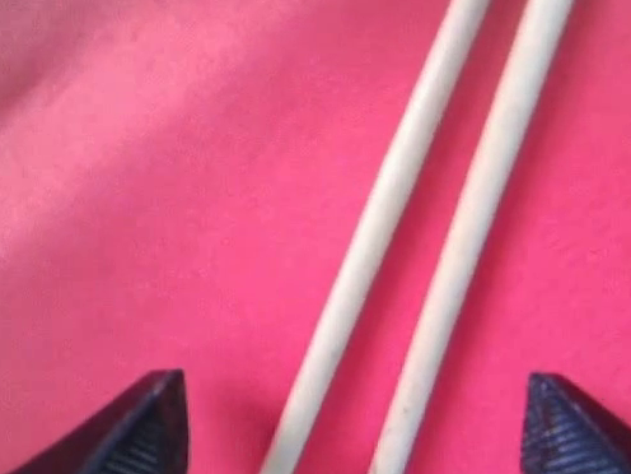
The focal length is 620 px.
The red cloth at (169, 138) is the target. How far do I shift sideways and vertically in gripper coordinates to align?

left by 3.5 cm / up by 5.1 cm

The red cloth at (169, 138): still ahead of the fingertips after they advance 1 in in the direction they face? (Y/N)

N

